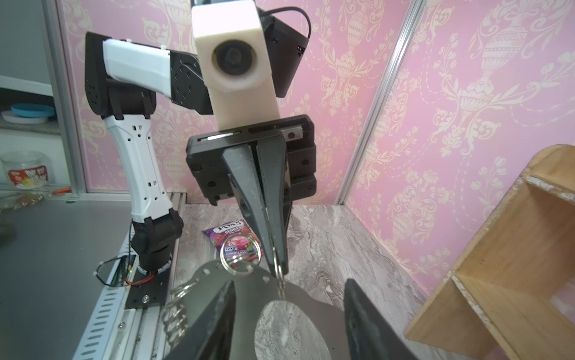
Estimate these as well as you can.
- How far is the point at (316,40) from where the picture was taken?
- 695 mm
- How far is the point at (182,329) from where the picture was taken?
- 293 mm
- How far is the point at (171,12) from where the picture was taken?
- 544 mm
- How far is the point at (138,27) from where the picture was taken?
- 535 mm
